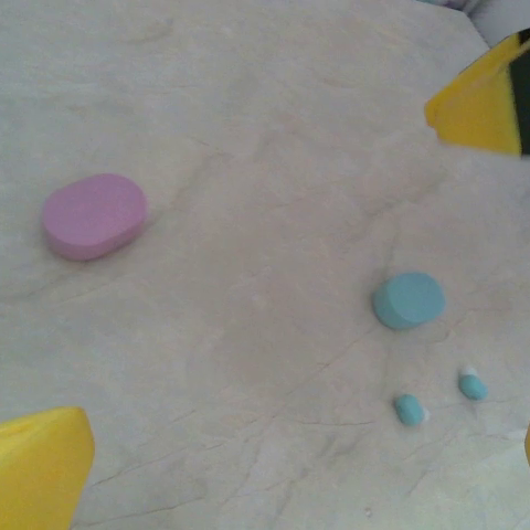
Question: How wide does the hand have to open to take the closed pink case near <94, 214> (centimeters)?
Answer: about 5.9 centimeters

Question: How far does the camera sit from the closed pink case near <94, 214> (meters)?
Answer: about 0.246 meters

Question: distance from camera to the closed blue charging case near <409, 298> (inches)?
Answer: about 13.1 inches

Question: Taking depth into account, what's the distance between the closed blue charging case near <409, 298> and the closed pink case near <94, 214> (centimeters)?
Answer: about 22.4 centimeters

